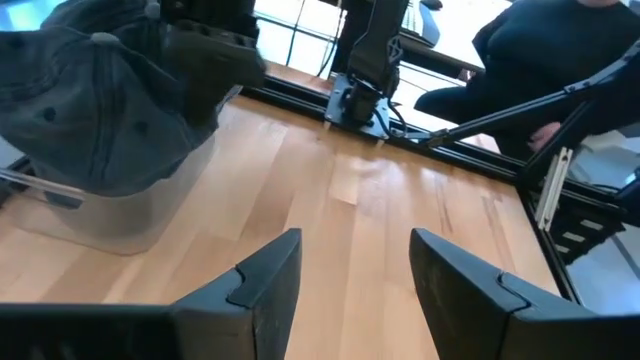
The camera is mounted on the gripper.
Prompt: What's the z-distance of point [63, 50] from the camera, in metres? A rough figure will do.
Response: 0.24 m, roughly.

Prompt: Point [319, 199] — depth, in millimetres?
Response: That's 475 mm.

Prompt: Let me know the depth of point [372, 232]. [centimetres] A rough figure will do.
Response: Approximately 46 cm.

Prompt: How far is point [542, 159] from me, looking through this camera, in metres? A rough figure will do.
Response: Point [542, 159] sits about 0.60 m away.

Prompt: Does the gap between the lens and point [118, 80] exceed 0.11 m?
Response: yes

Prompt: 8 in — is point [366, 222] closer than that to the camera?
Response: no

